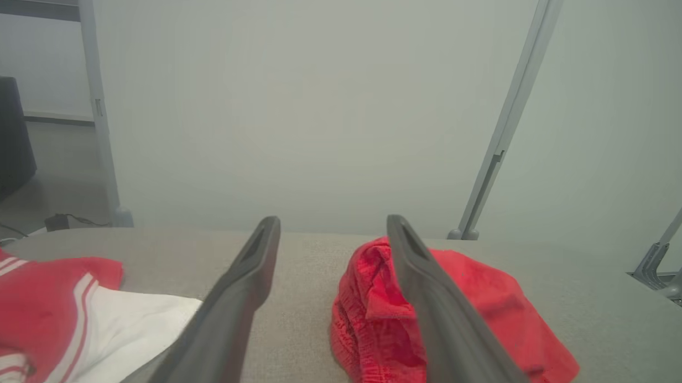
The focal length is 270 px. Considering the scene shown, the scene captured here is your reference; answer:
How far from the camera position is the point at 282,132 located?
2.128 ft

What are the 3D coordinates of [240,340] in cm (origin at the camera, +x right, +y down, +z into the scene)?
(-2.5, 3.7, 6.5)

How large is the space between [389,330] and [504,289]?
0.093 m

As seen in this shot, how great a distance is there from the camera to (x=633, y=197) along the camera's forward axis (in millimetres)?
912

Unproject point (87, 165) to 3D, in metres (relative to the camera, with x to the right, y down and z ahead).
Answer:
(-1.483, -0.154, 1.518)

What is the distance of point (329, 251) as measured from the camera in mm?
397

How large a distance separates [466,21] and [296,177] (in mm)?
533

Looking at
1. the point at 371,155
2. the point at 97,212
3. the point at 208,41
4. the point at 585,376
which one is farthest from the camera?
the point at 97,212

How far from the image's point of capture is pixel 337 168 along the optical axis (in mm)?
705

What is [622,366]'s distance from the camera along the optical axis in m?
0.266

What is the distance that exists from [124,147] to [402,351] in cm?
71.5

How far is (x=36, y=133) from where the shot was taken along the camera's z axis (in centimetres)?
184.5

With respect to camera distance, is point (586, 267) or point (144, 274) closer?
point (144, 274)

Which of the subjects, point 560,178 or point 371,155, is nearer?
point 371,155

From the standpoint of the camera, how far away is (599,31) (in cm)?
66.7

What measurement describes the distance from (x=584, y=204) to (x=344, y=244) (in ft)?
3.058

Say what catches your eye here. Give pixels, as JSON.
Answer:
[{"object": "red garment", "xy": [481, 303]}]

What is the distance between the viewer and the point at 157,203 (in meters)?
0.665
